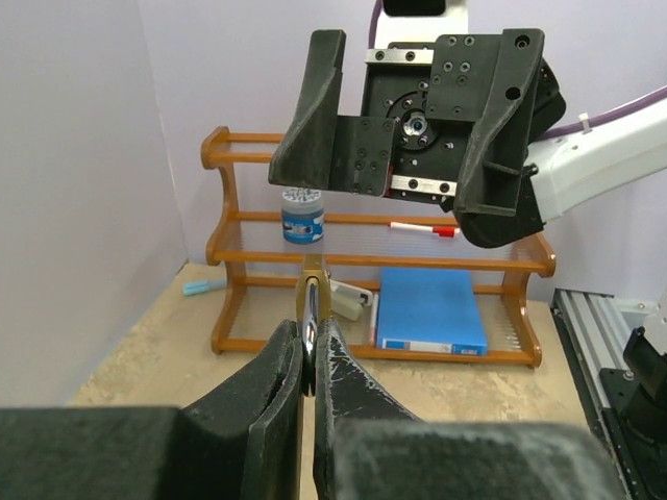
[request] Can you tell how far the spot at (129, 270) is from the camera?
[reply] 749 millimeters
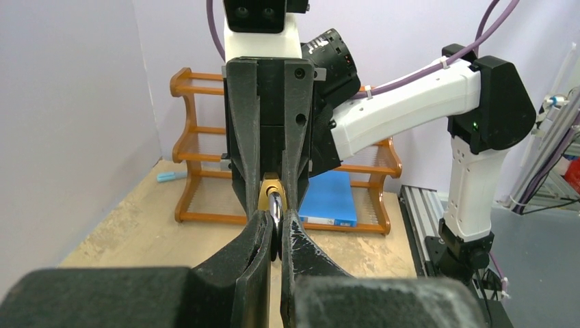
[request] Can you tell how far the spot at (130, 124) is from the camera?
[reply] 737 millimeters
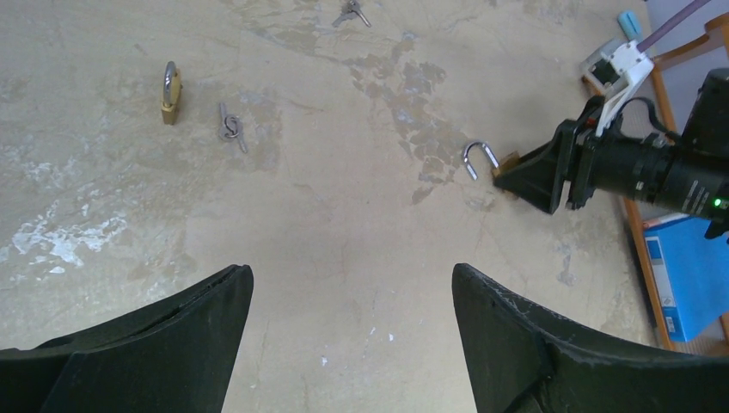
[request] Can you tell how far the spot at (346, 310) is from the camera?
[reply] 355 millimeters
